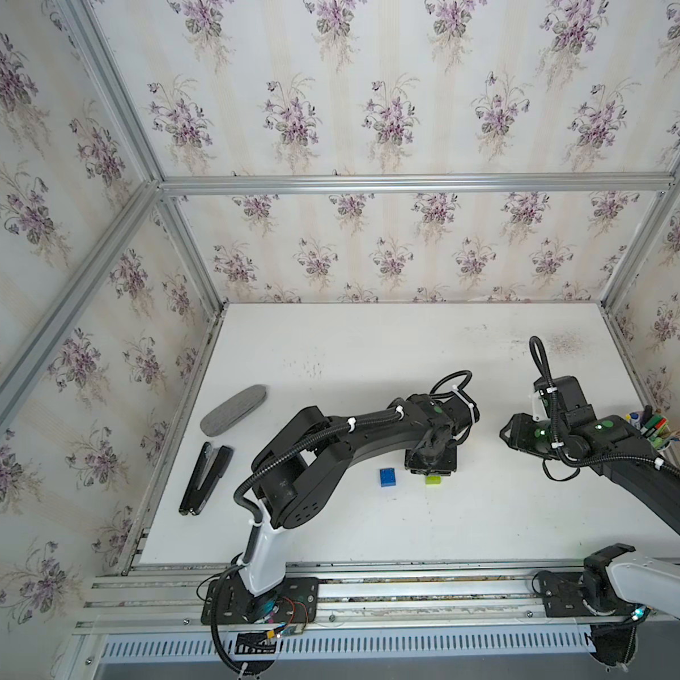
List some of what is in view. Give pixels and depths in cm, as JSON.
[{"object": "dark blue square lego brick", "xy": [387, 474], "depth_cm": 87.7}, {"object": "aluminium mounting rail", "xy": [139, 600], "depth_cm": 75.1}, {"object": "black stapler", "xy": [214, 459], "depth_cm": 88.7}, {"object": "white vented cable duct", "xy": [296, 646], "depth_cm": 69.8}, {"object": "grey fabric pencil case", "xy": [229, 409], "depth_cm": 95.2}]
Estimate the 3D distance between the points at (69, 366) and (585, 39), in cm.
111.3
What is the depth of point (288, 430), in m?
0.52
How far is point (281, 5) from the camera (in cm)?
73.9
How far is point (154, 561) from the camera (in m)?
0.79
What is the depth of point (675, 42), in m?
0.78
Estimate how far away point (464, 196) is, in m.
1.02
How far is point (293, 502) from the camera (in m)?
0.49
